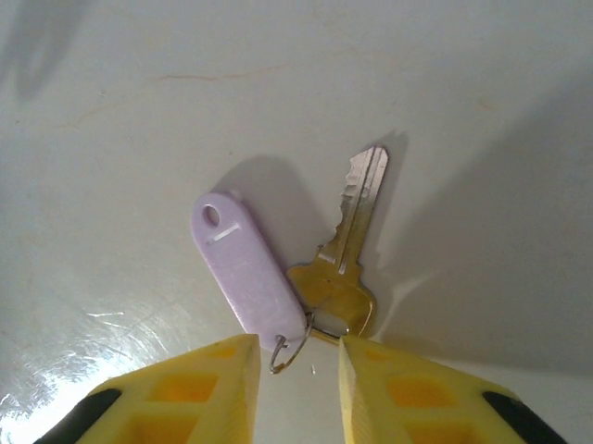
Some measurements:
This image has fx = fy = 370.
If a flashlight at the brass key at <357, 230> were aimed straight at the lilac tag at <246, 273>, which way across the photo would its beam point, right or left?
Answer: left
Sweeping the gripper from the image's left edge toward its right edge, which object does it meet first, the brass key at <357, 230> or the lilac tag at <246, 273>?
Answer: the lilac tag
